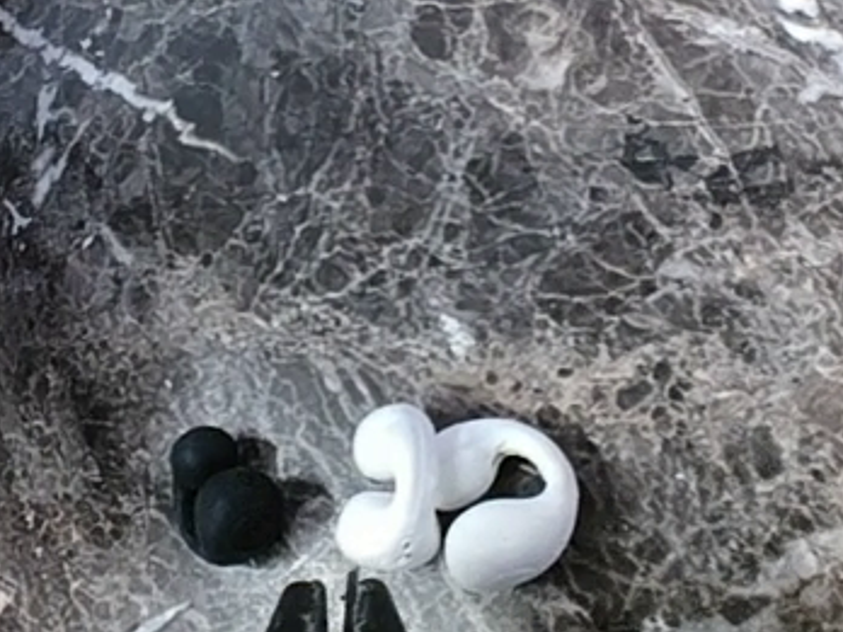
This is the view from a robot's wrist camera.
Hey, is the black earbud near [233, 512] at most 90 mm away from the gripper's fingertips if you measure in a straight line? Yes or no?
Yes.

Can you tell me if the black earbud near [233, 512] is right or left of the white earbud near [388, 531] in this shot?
Left.

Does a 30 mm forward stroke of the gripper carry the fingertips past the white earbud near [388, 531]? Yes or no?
Yes.

